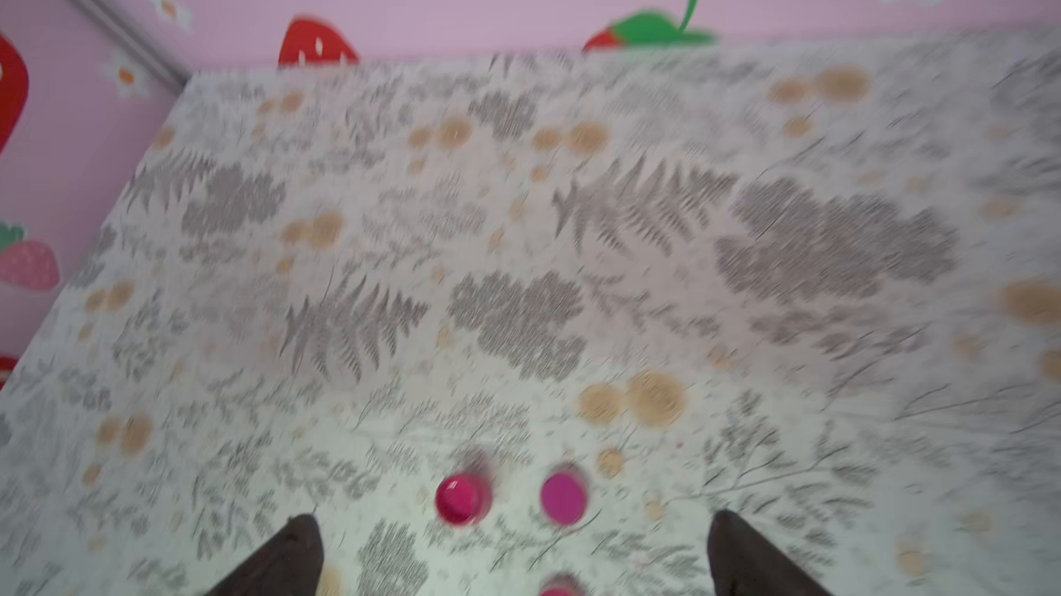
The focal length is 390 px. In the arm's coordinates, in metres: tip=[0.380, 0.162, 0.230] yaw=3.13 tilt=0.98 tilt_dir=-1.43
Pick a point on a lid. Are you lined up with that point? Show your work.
Lid: pixel (563, 499)
Spot straight below the gripper: (577, 543)
Error right in the picture ≈ -0.007 m
Error up in the picture ≈ 0.025 m
Picture right, in the arm's axes = (cos(yaw), sin(yaw)) = (cos(3.13), sin(3.13)) = (-1.000, 0.012)
Picture up, in the arm's axes = (-sin(yaw), cos(yaw)) = (-0.012, -1.000)
Move = error right · picture right + error up · picture up = -0.007 · (-1.000, 0.012) + 0.025 · (-0.012, -1.000) = (0.007, -0.025) m
Target = tip + move = (0.380, 0.162) + (0.007, -0.025) = (0.387, 0.137) m
Distance to move = √(0.007² + (-0.025)²) = 0.026 m
Lined up (within 0.02 m)? 0.026 ≥ 0.02, so no
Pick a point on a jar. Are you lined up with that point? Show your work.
Jar: pixel (460, 499)
Spot straight below the gripper: (577, 543)
Error right in the picture ≈ -0.081 m
Error up in the picture ≈ 0.025 m
Picture right, in the arm's axes = (cos(yaw), sin(yaw)) = (cos(3.13), sin(3.13)) = (-1.000, 0.012)
Picture up, in the arm's axes = (-sin(yaw), cos(yaw)) = (-0.012, -1.000)
Move = error right · picture right + error up · picture up = -0.081 · (-1.000, 0.012) + 0.025 · (-0.012, -1.000) = (0.081, -0.026) m
Target = tip + move = (0.380, 0.162) + (0.081, -0.026) = (0.461, 0.136) m
Distance to move = √(0.081² + (-0.026)²) = 0.085 m
Lined up (within 0.02 m)? 0.085 ≥ 0.02, so no
